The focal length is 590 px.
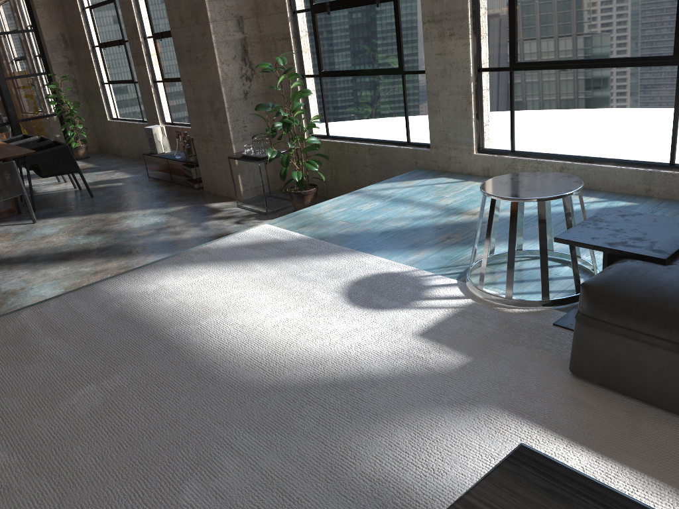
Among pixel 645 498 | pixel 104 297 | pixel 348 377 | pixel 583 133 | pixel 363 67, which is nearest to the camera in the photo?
pixel 645 498

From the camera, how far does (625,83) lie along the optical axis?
12.2 feet

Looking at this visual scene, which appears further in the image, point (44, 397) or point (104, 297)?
point (104, 297)

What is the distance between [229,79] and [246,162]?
2.98 feet

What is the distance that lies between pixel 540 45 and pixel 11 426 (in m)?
3.85

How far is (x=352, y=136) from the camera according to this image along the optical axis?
589cm

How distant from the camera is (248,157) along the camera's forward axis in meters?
6.07

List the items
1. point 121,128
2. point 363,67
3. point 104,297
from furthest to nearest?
point 121,128 → point 363,67 → point 104,297

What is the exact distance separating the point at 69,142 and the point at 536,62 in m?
9.02

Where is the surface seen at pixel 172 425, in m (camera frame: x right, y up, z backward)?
(-0.59, -0.61, -2.09)

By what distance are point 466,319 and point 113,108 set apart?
9668mm

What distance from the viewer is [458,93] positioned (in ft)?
15.2

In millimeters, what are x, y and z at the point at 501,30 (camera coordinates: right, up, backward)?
(1176, 1628, -4266)

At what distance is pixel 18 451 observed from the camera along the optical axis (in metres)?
2.05

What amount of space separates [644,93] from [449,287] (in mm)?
1967

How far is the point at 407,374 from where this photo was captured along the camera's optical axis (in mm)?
2208

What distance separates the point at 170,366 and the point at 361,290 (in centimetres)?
100

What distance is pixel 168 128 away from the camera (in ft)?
29.2

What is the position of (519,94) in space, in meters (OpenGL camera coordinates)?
(1.32, 1.18, -4.32)

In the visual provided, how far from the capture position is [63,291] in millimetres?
4709

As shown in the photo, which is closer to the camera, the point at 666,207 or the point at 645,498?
the point at 645,498

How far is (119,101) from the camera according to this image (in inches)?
403

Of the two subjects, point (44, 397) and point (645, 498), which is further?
point (44, 397)
